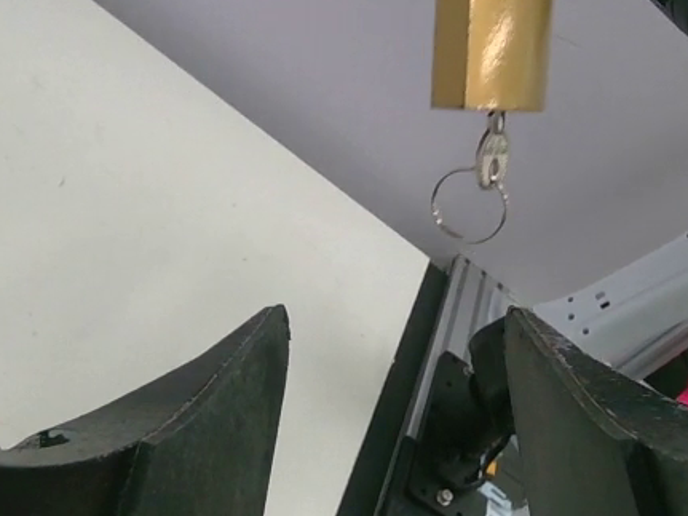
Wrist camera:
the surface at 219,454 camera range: 9.7 centimetres
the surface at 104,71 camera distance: 69.9 centimetres
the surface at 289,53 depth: 79.5 centimetres
